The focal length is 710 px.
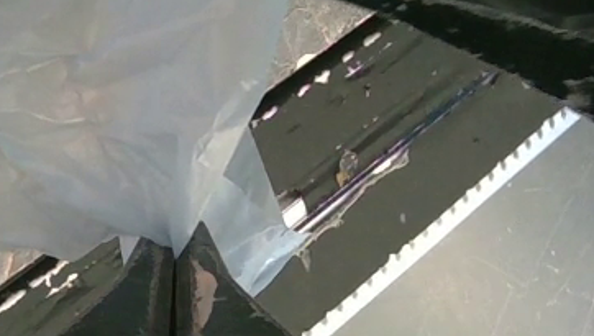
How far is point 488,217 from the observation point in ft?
1.425

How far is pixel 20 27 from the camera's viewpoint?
0.126 meters

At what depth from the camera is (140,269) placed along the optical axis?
111 millimetres

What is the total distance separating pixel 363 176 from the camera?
1.215ft

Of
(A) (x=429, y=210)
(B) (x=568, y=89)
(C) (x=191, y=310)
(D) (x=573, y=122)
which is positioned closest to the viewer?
(C) (x=191, y=310)

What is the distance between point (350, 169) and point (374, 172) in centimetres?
1.6

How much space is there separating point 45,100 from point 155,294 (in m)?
0.048

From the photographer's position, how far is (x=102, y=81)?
12.7 centimetres

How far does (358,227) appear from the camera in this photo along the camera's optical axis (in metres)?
0.376

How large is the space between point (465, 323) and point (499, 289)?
32 millimetres

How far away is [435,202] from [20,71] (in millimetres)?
308

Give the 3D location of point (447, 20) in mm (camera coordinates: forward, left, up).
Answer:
(128, -25, 26)

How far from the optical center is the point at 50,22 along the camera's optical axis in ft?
0.413

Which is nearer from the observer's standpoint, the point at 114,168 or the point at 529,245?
the point at 114,168

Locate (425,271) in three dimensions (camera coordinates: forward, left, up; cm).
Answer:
(41.4, -7.0, -5.7)

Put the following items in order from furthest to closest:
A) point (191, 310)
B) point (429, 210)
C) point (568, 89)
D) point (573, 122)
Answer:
point (573, 122) > point (429, 210) > point (568, 89) > point (191, 310)

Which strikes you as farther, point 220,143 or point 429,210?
point 429,210

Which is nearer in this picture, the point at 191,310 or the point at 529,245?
the point at 191,310

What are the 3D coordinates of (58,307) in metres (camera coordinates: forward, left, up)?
(0.291, 0.101, -0.059)

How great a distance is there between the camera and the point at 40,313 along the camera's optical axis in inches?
11.25

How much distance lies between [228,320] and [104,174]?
0.159 ft

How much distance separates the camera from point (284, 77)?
1.086 ft
